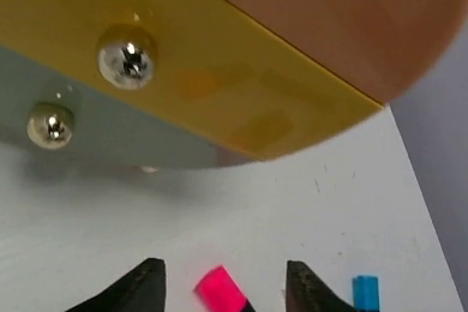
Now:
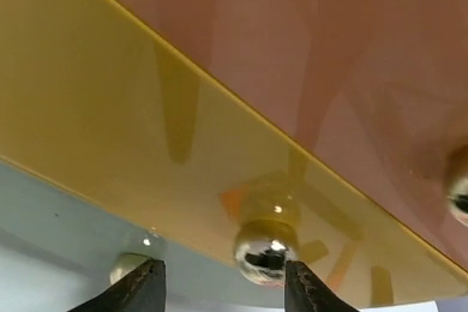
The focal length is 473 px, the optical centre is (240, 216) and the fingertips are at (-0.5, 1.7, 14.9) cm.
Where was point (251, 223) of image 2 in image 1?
[105, 31]
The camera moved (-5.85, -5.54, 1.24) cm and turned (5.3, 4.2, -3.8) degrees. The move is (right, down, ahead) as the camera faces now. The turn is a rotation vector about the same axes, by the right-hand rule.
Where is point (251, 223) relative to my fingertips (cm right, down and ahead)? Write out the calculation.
In image 1: (105, 31)
Lens distortion: small
Corrected for the turn = (105, 31) rotated by (-5.3, -4.2, 3.8) degrees = (83, 67)
Parallax in x = 83 - 251 = -168 px
Pixels from centre = 83 - 240 = -157 px
Depth = (focal length · move right - pixels from centre · move ahead) / parallax = (473 · (-5.85) - (-157) · 1.24) / (-168) = (-2767.05 - (-194.68)) / (-168) = -2572.37 / (-168) = 15.3 cm
Right of the camera = (x - centre x) · depth / focal length = (251 - 240) · 15.3 / 473 = 0.4 cm
Down from the camera = (y - centre y) · depth / focal length = (223 - 216) · 15.3 / 473 = 0.2 cm
From the fingertips = (right, down, depth) - fingertips = (0.4, 0.2, 15.3) - (-0.5, 1.7, 14.9) = (0.9, -1.5, 0.4) cm
Is that point where the fingertips would close? maybe
